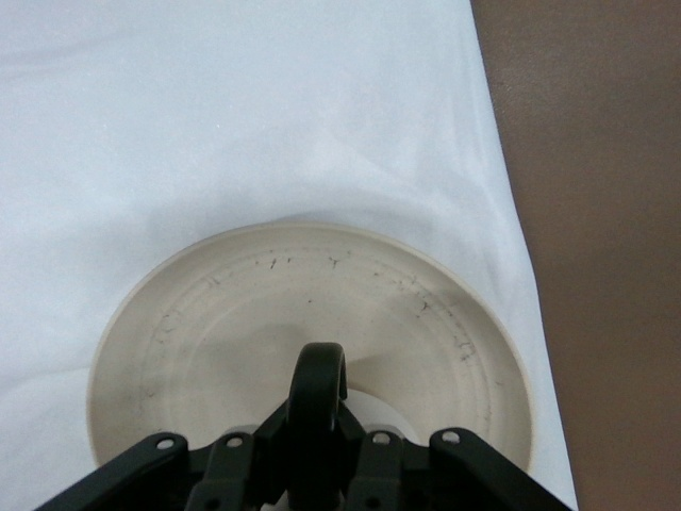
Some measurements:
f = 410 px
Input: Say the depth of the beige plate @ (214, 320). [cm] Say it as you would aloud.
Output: twenty-two centimetres
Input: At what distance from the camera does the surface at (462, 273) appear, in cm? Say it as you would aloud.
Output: twenty-one centimetres
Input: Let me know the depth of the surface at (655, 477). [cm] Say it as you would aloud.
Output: twenty-four centimetres
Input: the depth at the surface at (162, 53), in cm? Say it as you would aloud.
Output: twenty centimetres
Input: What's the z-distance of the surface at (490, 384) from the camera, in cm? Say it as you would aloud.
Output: twenty-two centimetres
